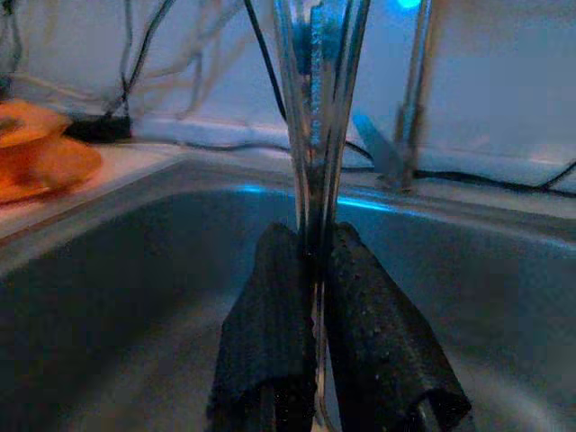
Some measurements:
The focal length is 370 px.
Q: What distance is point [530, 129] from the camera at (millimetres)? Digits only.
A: 358
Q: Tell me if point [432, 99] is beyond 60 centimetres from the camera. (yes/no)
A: no
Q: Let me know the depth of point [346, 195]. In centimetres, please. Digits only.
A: 36.9
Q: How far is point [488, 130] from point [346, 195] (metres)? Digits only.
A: 0.162
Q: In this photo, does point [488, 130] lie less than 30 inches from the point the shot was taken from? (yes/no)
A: yes
